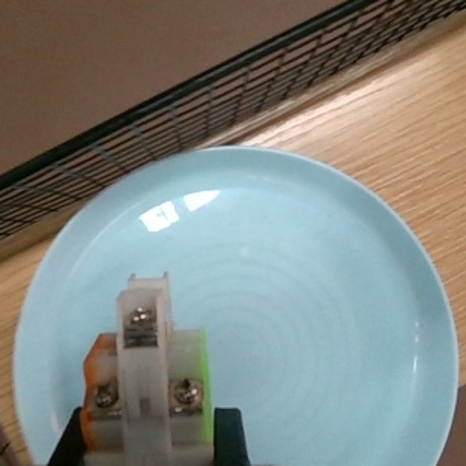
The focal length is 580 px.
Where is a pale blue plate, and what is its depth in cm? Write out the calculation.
Pixel: (317, 298)
Endpoints: (31, 288), (456, 350)
Apparent size = sqrt((456 - 31)^2 + (350 - 288)^2) = 429 px
Actual size ≈ 18.0 cm
Distance = focal length * actual size / apparent size = 580 * 18.0 / 429 = 24.3 cm
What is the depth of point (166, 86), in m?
0.416
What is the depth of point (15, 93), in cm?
41.6
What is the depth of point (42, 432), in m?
0.241
